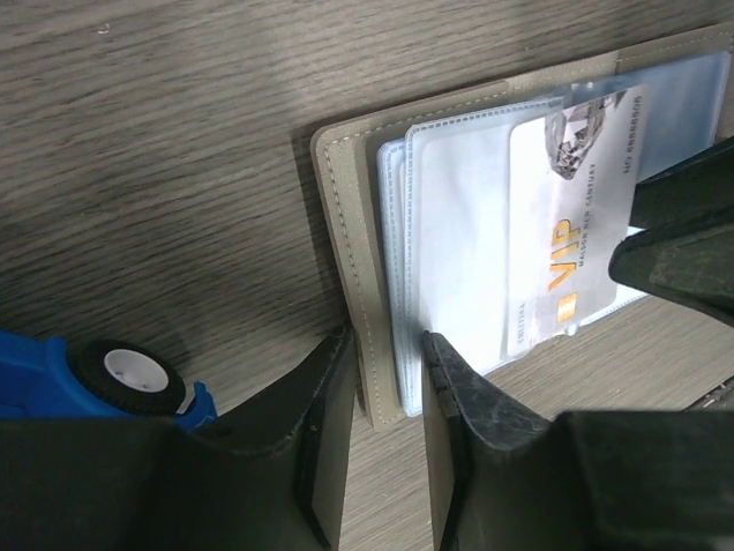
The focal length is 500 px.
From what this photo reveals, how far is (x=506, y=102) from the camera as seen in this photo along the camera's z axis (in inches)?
5.45

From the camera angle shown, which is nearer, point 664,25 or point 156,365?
point 156,365

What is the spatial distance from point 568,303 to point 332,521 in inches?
4.55

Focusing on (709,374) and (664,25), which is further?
(709,374)

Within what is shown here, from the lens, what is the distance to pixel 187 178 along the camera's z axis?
0.12m

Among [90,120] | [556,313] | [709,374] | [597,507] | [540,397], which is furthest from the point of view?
[709,374]

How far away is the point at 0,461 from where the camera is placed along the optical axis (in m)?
0.03

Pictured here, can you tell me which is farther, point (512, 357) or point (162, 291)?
point (512, 357)

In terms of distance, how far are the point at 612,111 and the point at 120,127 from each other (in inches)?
5.31

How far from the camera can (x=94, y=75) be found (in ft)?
0.33

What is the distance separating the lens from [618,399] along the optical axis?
25.2 centimetres

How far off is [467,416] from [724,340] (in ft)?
0.91

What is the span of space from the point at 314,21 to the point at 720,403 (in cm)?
35.2

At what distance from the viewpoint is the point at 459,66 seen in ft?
0.43

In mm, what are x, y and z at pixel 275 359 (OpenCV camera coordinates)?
(-27, 25, 148)

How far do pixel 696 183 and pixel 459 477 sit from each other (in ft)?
0.47

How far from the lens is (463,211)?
14.0 cm

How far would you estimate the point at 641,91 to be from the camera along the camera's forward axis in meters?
0.15

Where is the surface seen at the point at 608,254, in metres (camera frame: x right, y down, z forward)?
(0.087, -0.007, 0.175)

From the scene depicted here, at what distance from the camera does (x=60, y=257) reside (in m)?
0.11

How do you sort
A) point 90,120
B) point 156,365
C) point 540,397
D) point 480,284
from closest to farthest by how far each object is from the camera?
point 90,120 < point 156,365 < point 480,284 < point 540,397

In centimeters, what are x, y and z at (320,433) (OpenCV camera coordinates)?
(-0.8, 2.7, 8.5)

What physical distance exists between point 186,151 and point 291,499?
0.08 metres
